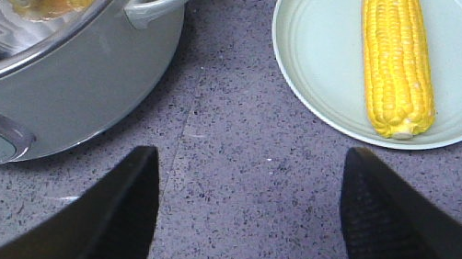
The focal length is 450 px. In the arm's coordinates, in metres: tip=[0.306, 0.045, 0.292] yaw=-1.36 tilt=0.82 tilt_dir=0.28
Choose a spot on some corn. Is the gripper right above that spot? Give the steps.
Corn: pixel (398, 84)
Where the gripper would land: (272, 247)
Error right in the image: about 0.091 m
Error up in the image: about 0.104 m
Image right, in the arm's axes = (cos(yaw), sin(yaw)) = (cos(-1.36), sin(-1.36)) = (0.209, -0.978)
Image up, in the arm's axes = (-sin(yaw), cos(yaw)) = (0.978, 0.209)
Move = error right * image right + error up * image up = 0.091 * (0.209, -0.978) + 0.104 * (0.978, 0.209) = (0.121, -0.067) m
Target = tip + move = (0.306, 0.045) + (0.121, -0.067) = (0.427, -0.022) m
Length of the move = sqrt(0.121^2 + (-0.067)^2) = 0.138 m
Lined up (within 0.02 m)? 0.138 >= 0.02, so no
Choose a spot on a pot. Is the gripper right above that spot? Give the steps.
Pot: pixel (48, 81)
Where the gripper would land: (272, 247)
Error right in the image: about -0.128 m
Error up in the image: about 0.082 m
Image right, in the arm's axes = (cos(yaw), sin(yaw)) = (cos(-1.36), sin(-1.36)) = (0.209, -0.978)
Image up, in the arm's axes = (-sin(yaw), cos(yaw)) = (0.978, 0.209)
Move = error right * image right + error up * image up = -0.128 * (0.209, -0.978) + 0.082 * (0.978, 0.209) = (0.053, 0.142) m
Target = tip + move = (0.306, 0.045) + (0.053, 0.142) = (0.359, 0.187) m
Length of the move = sqrt(0.053^2 + 0.142^2) = 0.152 m
Lined up (within 0.02 m)? 0.152 >= 0.02, so no
